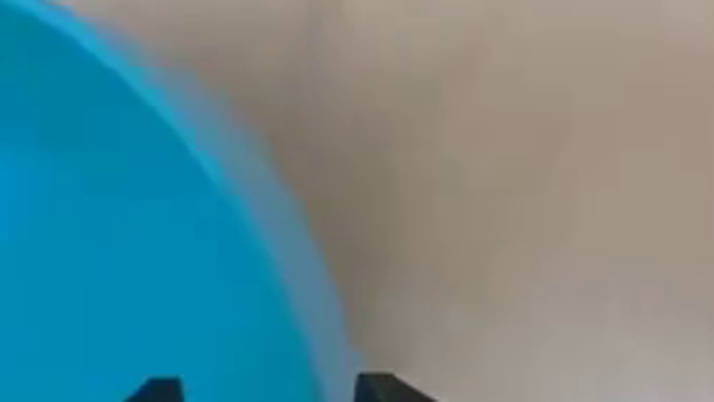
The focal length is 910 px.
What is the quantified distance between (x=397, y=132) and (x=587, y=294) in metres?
0.047

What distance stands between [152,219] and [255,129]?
0.100 feet

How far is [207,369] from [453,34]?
8.1 cm

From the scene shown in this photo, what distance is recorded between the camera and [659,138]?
6.78 inches

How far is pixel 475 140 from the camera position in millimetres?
182

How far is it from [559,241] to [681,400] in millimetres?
36

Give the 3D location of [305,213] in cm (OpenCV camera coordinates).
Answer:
(-1.2, 0.3, 19.4)

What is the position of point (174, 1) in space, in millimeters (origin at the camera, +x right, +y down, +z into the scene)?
(-41, -44, 198)

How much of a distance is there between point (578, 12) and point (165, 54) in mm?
85

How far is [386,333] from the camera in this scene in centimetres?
19.2

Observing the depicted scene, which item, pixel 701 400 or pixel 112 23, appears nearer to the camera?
pixel 701 400

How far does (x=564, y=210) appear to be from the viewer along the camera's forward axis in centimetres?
17.8

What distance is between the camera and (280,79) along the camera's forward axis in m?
0.193

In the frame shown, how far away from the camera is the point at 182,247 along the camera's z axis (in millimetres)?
181

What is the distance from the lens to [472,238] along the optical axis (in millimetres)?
184

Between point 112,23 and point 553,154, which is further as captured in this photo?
point 112,23

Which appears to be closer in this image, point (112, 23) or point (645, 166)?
point (645, 166)

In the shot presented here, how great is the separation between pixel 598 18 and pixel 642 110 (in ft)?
0.059

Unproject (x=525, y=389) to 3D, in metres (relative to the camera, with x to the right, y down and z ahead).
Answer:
(0.032, 0.037, 0.184)

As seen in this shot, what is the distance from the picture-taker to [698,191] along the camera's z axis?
0.171m

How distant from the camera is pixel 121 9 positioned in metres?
0.203
